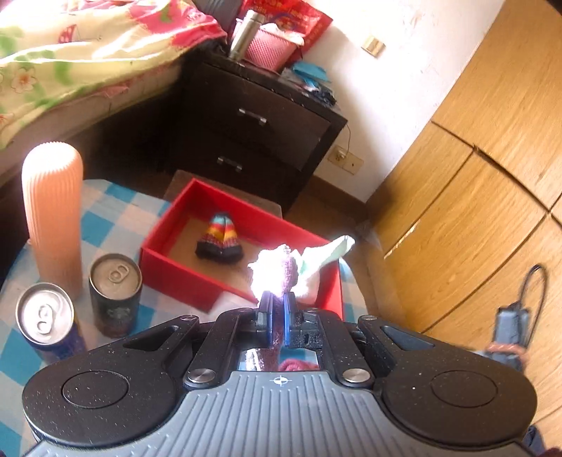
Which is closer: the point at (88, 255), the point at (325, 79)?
point at (88, 255)
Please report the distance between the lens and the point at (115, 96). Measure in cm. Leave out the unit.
38.5
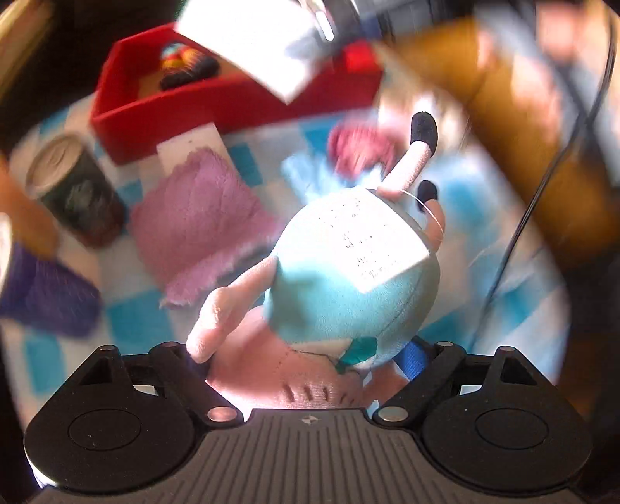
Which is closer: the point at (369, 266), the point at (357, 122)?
point at (369, 266)
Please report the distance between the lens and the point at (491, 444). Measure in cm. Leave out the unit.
4.4
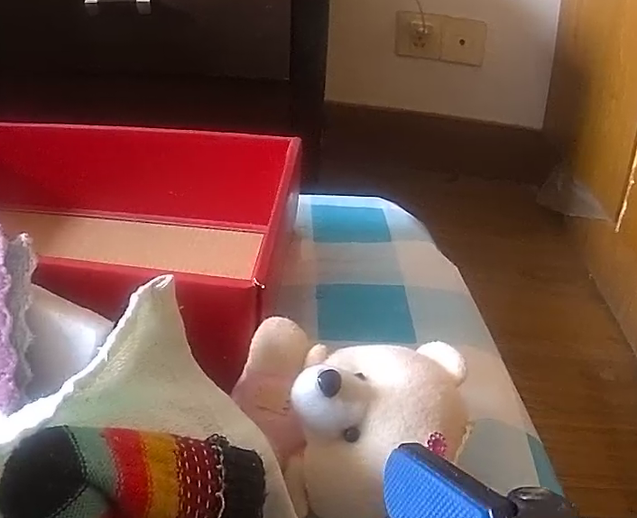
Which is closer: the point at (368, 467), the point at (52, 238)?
point at (368, 467)
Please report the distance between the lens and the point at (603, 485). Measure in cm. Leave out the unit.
63.2
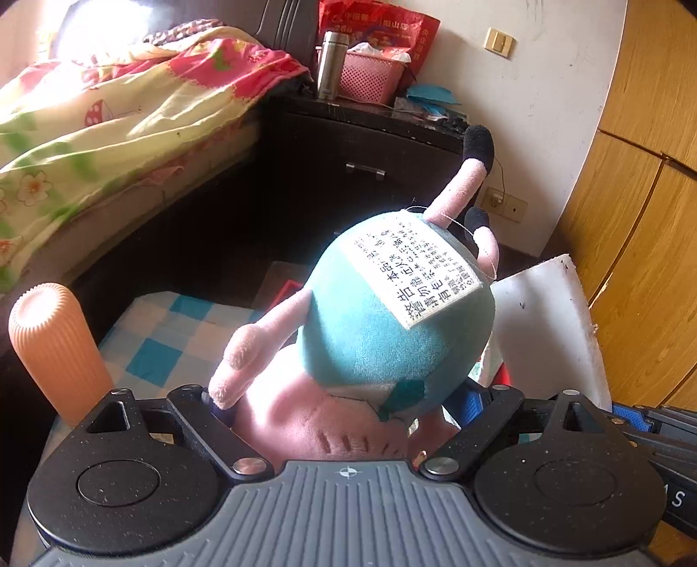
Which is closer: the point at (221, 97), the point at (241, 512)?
point at (241, 512)
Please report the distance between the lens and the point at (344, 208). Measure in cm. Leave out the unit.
75.9
